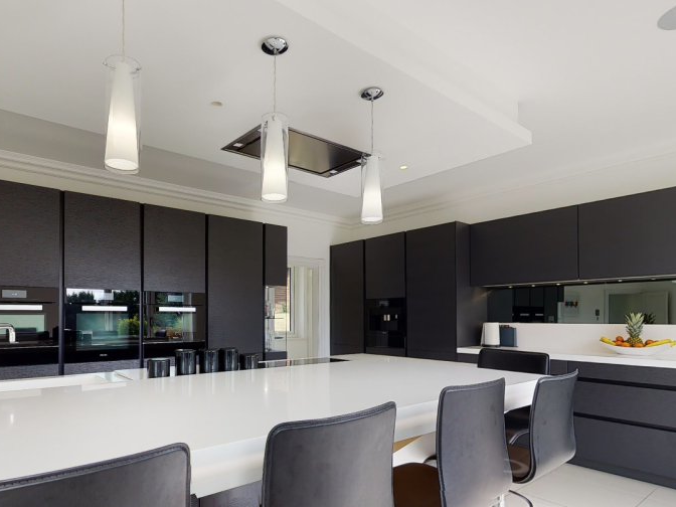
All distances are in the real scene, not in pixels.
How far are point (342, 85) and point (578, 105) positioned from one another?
172 cm

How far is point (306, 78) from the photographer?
1968mm

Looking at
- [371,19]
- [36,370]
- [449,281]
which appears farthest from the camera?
[449,281]

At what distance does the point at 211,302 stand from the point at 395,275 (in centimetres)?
195

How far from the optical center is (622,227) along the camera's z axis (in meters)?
3.49

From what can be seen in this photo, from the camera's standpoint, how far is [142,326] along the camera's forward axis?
3669 mm

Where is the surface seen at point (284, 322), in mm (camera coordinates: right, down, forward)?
(-634, 814, 5451)

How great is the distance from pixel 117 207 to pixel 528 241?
3.46 metres

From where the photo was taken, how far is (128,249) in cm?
366

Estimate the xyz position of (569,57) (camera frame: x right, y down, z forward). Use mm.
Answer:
(1188, -1002, 2349)

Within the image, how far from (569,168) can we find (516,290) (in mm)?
1199

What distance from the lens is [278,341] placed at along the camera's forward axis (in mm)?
5268

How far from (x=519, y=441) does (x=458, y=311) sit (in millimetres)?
2021

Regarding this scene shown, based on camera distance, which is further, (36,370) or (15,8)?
(36,370)

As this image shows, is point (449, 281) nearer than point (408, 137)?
No

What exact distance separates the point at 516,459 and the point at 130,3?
2177 millimetres

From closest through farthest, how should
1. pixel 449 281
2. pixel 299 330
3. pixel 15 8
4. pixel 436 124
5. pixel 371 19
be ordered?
pixel 15 8 → pixel 371 19 → pixel 436 124 → pixel 449 281 → pixel 299 330

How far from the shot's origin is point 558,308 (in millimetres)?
4099

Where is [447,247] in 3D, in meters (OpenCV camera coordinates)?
(1.05, -0.05, 4.42)

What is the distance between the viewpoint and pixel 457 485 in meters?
1.35

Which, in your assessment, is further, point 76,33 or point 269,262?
point 269,262

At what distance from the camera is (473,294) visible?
447 cm

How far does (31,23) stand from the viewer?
1.59 meters
